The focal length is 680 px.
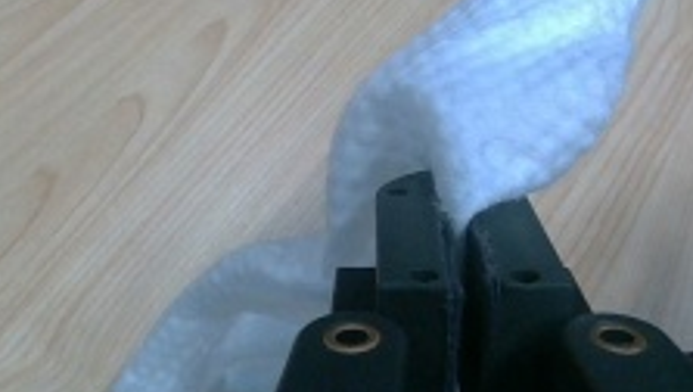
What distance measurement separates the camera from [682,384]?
61 millimetres

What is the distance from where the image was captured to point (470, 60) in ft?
0.35

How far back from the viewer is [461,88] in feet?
0.34

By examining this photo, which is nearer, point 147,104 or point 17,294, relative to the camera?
point 17,294

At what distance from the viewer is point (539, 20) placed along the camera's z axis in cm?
11.1

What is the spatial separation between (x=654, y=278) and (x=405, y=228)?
0.551 ft

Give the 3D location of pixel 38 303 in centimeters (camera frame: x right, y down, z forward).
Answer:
(-9.2, 3.2, 20.6)

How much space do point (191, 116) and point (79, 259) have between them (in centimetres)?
6.6

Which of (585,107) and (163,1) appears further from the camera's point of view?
(163,1)

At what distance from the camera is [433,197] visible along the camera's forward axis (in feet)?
0.33

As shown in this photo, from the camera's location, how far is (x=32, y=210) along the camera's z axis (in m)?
0.22

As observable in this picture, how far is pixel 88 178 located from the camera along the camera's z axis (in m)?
0.23

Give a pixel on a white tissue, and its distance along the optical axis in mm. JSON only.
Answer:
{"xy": [532, 91], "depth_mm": 105}

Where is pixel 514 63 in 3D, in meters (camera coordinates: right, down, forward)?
(0.027, -0.021, 0.107)

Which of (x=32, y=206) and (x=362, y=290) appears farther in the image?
(x=32, y=206)

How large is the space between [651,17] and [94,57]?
239 millimetres

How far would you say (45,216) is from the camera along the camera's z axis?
223mm
